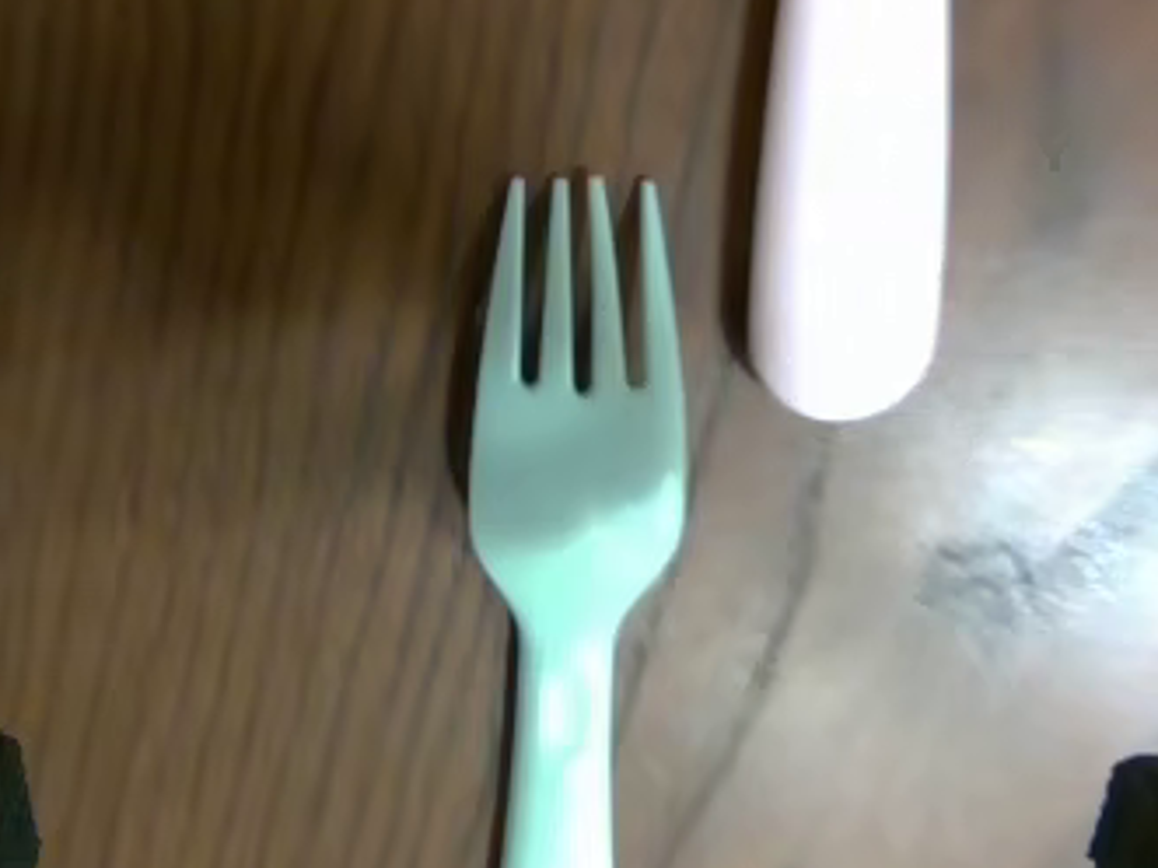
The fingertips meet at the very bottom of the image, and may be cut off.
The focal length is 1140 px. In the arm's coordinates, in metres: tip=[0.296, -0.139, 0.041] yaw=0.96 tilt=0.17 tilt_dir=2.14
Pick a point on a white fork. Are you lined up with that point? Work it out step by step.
White fork: at (575, 453)
Spot straight below the gripper: (528, 605)
Error right in the image ≈ 0.006 m
Error up in the image ≈ 0.020 m
Image right, in the arm's axes = (cos(yaw), sin(yaw)) = (cos(0.96), sin(0.96)) = (0.574, 0.819)
Image up, in the arm's axes = (-sin(yaw), cos(yaw)) = (-0.819, 0.574)
Move = error right * image right + error up * image up = 0.006 * (0.574, 0.819) + 0.020 * (-0.819, 0.574) = (-0.013, 0.016) m
New position = tip + move = (0.296, -0.139) + (-0.013, 0.016) = (0.283, -0.123) m
Length of the move = sqrt((-0.013)^2 + 0.016^2) = 0.021 m
Lined up (within 0.02 m)? 0.021 >= 0.02, so no
